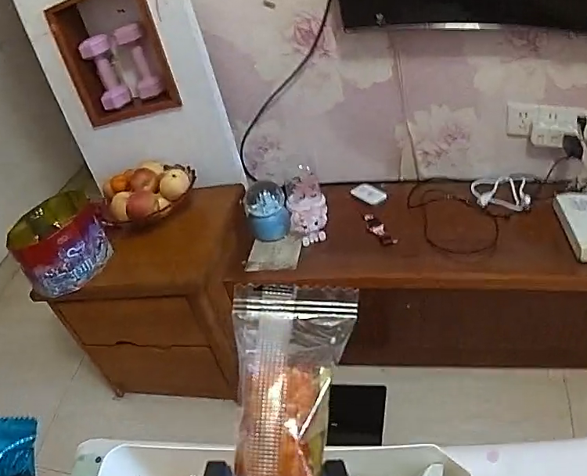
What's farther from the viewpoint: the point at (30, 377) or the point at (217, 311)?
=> The point at (30, 377) is more distant.
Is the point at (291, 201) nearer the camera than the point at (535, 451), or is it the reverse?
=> It's the point at (535, 451).
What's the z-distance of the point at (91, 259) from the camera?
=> Maybe 105.3 cm.
